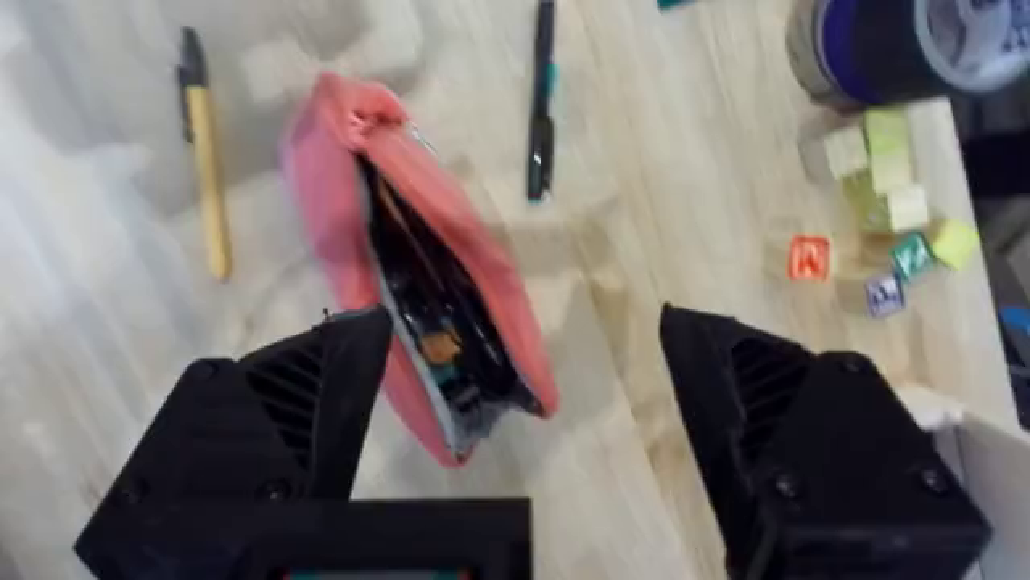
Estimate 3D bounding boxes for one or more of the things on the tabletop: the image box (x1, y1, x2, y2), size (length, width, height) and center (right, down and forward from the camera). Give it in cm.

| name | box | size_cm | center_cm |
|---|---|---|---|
| pink pencil case | [282, 74, 558, 466] | [21.8, 9.0, 10.2] | [-5.3, -0.8, 33.6] |

